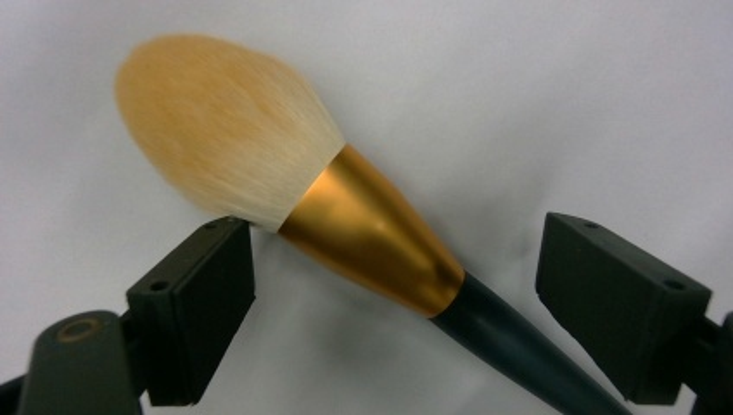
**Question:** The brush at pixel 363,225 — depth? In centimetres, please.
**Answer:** 8.4 cm.

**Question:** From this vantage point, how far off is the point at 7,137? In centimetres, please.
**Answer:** 11.1 cm.

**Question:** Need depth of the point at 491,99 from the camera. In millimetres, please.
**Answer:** 111 mm.

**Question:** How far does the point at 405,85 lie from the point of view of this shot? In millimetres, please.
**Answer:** 110 mm.

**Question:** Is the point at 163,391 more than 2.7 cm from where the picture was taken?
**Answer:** Yes.

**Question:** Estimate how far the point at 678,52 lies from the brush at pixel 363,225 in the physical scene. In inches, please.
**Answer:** 4.3 in.

